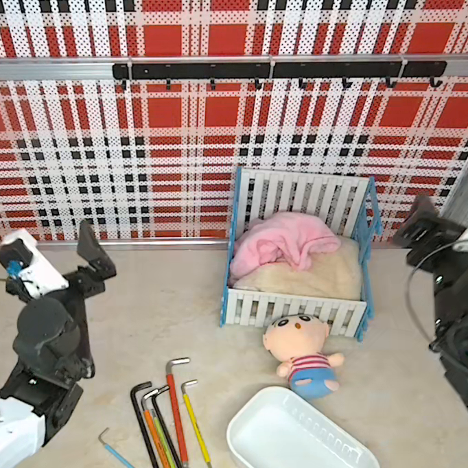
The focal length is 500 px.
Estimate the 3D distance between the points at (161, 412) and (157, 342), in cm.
16.4
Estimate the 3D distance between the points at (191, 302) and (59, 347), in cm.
60.7
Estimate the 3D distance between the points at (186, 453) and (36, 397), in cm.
39.4
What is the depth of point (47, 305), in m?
0.569
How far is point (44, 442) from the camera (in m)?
0.589
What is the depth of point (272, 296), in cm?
100.6
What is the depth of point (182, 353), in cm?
103.5
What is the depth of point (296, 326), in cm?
95.9
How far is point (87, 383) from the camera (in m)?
1.003
